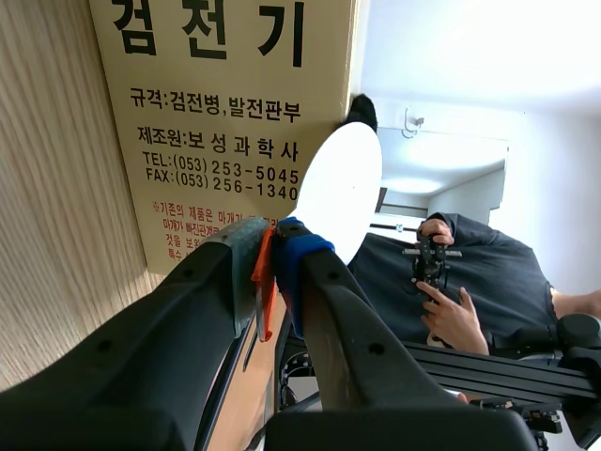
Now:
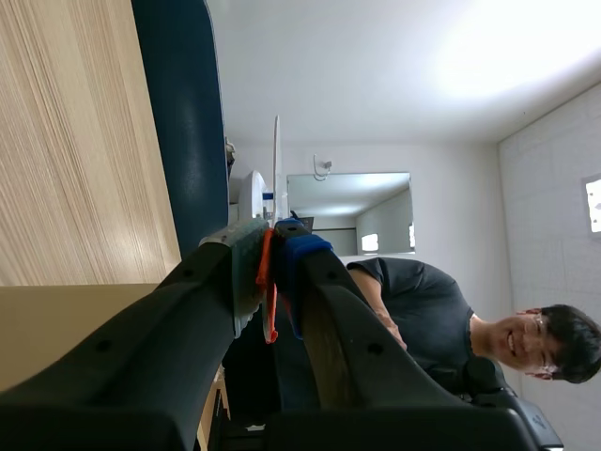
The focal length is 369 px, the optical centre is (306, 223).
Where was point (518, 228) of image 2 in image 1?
out of view
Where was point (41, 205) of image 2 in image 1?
out of view
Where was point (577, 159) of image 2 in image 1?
out of view
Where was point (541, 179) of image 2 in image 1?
out of view
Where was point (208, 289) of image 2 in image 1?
on the gripper
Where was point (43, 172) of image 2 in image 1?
out of view
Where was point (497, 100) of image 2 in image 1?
out of view
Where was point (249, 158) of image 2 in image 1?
hidden
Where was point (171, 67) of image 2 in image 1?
out of view
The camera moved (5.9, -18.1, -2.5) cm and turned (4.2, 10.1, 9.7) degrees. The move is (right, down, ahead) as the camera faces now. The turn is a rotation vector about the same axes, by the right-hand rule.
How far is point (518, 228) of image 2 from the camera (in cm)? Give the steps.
Same point in image 1: out of view, so can't triangulate
Depth ≈ 257.0 cm
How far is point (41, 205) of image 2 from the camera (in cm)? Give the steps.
Same point in image 1: out of view, so can't triangulate
Depth ≈ 25.4 cm
